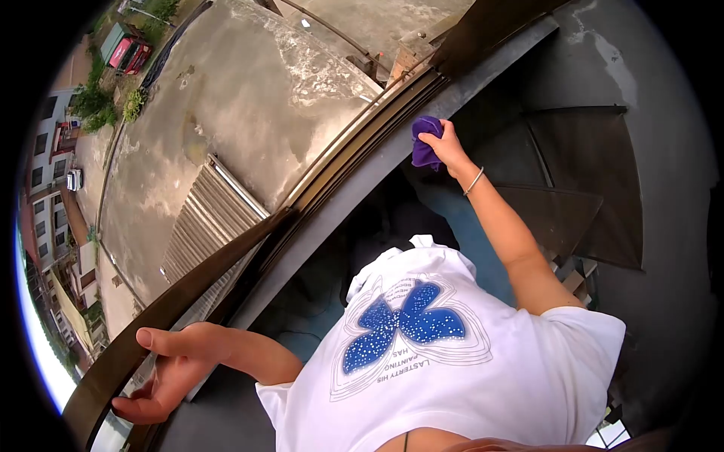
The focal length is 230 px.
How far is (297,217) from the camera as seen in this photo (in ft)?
2.005

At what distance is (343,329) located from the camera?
0.298m

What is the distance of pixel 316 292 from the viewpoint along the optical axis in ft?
4.515

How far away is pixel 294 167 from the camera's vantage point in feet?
14.189

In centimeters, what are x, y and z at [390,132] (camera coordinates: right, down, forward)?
(4.9, -27.7, 55.3)

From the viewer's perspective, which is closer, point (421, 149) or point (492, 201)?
point (492, 201)

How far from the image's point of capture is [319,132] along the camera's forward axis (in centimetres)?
418.0

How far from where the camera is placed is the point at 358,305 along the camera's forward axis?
34.0 centimetres

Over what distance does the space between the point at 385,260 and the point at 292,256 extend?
334 millimetres

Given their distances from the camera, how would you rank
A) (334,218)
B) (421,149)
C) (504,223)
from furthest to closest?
(334,218) → (421,149) → (504,223)

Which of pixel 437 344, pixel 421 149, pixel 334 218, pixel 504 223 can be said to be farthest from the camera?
pixel 334 218

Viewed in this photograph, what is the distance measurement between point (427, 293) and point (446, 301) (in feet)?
0.120

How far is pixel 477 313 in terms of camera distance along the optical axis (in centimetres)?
21.7

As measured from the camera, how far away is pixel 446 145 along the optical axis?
39.6cm

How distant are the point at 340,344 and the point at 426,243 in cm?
27.8

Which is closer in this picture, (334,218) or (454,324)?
(454,324)

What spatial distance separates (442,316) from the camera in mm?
233

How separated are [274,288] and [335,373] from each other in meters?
0.530

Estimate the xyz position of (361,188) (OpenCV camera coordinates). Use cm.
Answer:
(-2.7, -13.8, 61.0)

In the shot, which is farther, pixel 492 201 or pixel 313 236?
pixel 313 236

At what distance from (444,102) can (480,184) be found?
0.328 meters

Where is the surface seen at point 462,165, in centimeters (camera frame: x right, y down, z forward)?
(16.3, -13.6, 38.3)

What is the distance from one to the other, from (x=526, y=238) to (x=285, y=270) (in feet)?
2.073
